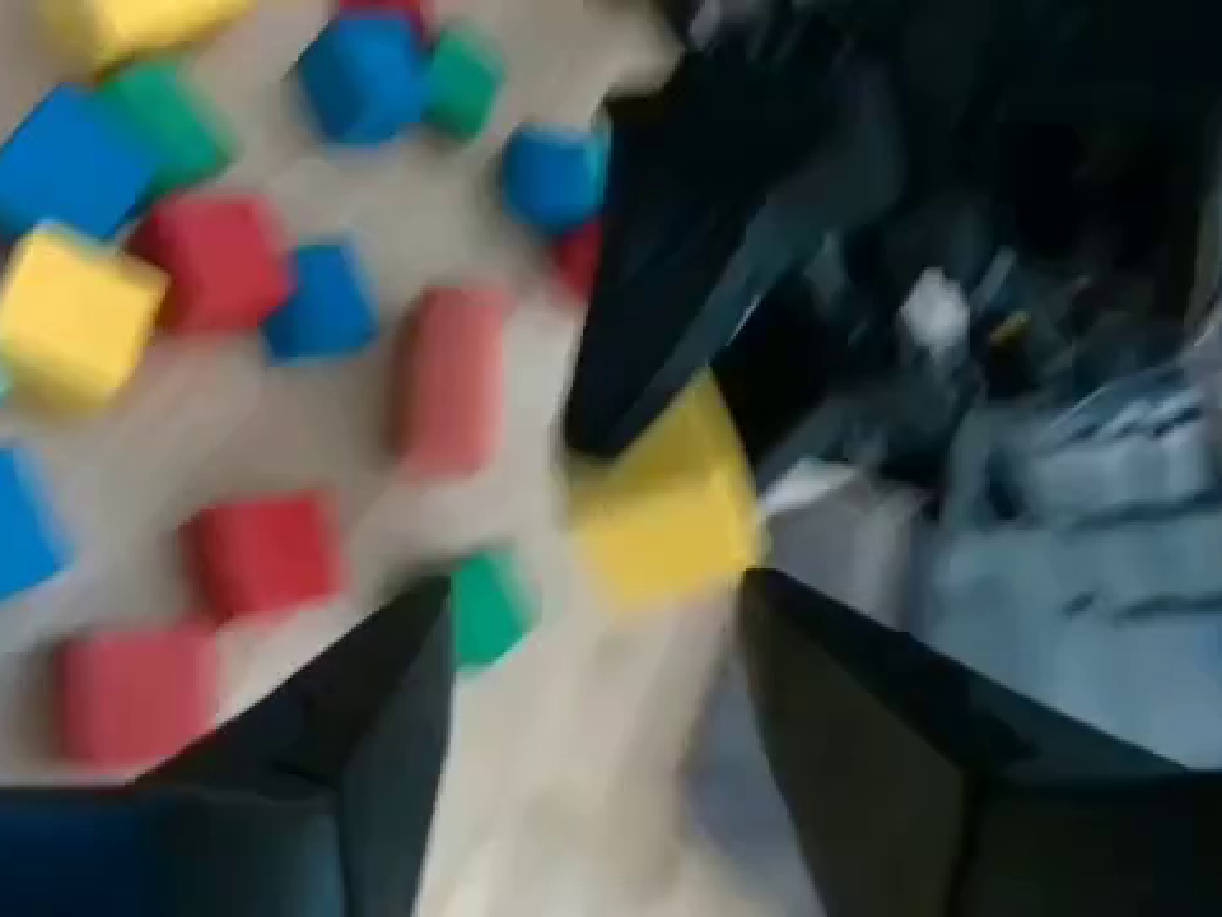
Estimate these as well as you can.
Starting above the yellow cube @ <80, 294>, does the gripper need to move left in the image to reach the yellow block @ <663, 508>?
no
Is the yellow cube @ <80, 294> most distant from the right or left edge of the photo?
right
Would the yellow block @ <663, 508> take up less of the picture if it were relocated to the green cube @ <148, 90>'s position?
yes
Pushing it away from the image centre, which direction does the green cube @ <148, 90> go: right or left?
left
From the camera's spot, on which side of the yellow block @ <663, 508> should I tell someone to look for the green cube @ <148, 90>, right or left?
left
